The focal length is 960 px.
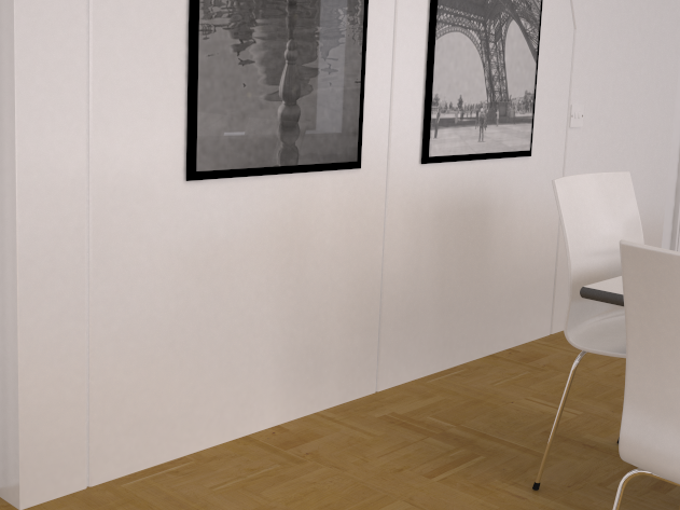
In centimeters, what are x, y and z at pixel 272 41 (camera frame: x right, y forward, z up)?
(-22, 300, 68)

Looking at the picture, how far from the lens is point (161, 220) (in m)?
2.82

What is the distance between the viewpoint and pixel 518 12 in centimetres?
398

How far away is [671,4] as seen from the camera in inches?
199

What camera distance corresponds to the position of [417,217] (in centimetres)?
373

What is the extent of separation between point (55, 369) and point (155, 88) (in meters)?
0.84

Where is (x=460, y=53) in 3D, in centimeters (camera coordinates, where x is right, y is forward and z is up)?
(47, 373, 79)

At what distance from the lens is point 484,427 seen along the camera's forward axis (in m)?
3.40

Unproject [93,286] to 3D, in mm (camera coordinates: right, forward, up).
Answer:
(-695, 2683, -88)

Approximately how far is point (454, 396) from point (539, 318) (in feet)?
3.29

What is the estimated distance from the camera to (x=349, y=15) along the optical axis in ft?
10.6

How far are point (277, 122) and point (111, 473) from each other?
3.93ft

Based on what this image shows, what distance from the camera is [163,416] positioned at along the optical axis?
2.95 meters

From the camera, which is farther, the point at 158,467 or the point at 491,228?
the point at 491,228

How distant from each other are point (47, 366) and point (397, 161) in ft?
5.07

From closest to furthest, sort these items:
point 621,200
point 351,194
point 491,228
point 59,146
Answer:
point 59,146, point 621,200, point 351,194, point 491,228

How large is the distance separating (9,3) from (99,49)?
27 cm

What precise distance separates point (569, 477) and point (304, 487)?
84cm

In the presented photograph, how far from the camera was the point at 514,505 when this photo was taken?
9.20ft

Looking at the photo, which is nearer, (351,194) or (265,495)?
(265,495)

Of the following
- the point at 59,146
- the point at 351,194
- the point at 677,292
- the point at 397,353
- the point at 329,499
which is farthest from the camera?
the point at 397,353

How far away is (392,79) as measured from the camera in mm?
3493

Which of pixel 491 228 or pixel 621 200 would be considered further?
pixel 491 228
